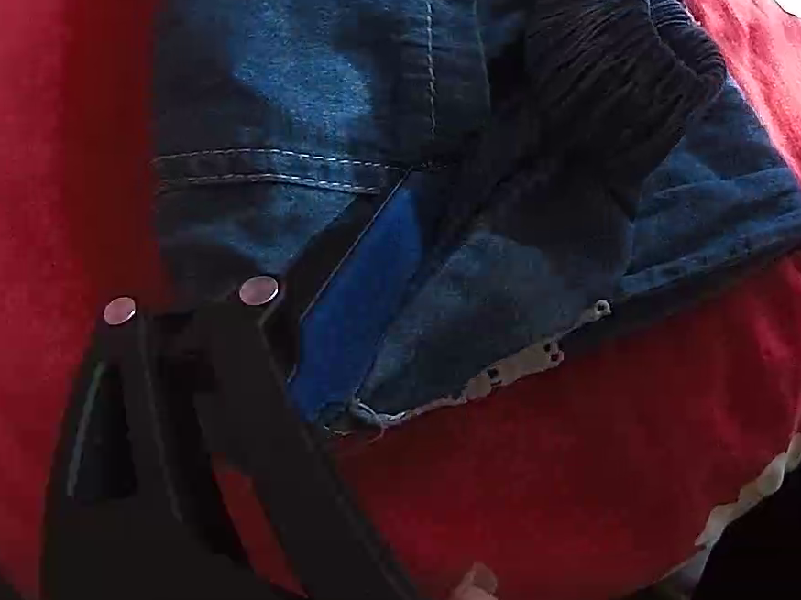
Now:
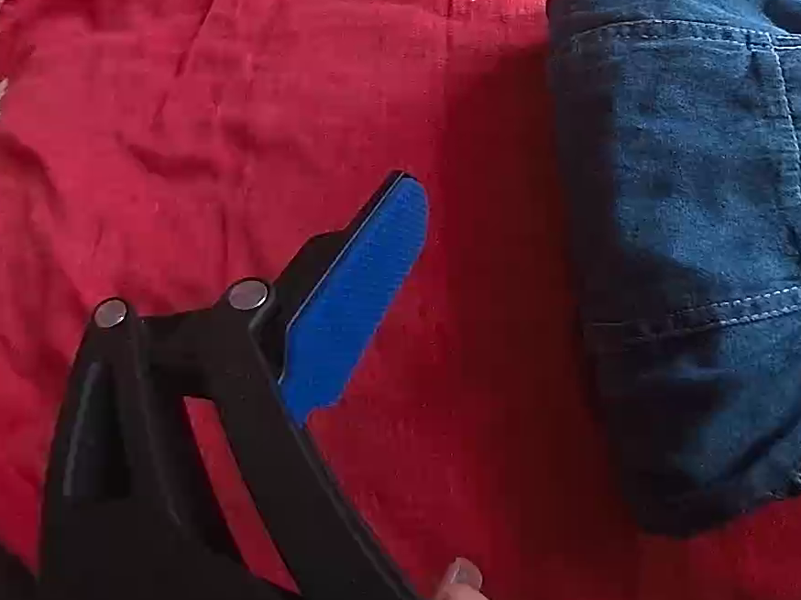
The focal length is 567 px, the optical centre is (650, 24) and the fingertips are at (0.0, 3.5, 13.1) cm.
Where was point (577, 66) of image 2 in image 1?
out of view
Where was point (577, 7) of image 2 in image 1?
out of view
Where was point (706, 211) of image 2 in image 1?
[296, 20]
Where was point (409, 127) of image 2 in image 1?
out of view
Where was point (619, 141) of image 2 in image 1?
out of view
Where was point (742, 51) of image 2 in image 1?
out of view
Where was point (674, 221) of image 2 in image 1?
[250, 25]
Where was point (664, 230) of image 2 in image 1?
[236, 35]
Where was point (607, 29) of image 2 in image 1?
out of view
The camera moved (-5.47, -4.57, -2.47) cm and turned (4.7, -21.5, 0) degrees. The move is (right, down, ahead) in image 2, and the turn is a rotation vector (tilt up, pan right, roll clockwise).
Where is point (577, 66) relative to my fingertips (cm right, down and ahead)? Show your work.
In image 1: out of view, so can't triangulate
Depth by eye ≈ 17.9 cm
Right of the camera = (x - centre x) * depth / focal length = (577 - 650) * 17.9 / 567 = -2.3 cm
Down from the camera = (y - centre y) * depth / focal length = (66 - 24) * 17.9 / 567 = 1.3 cm
Offset = (right, down, depth) - fingertips = (-2.3, 1.3, 17.9) - (0.0, 3.5, 13.1) = (-2.3, -2.2, 4.8) cm
Is that point where the fingertips would close? no
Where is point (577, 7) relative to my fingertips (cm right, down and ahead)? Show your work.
In image 1: out of view, so can't triangulate
Depth by eye ≈ 19.8 cm
Right of the camera = (x - centre x) * depth / focal length = (577 - 650) * 19.8 / 567 = -2.5 cm
Down from the camera = (y - centre y) * depth / focal length = (7 - 24) * 19.8 / 567 = -0.6 cm
Offset = (right, down, depth) - fingertips = (-2.5, -0.6, 19.8) - (0.0, 3.5, 13.1) = (-2.5, -4.1, 6.7) cm
Is that point where the fingertips would close? no
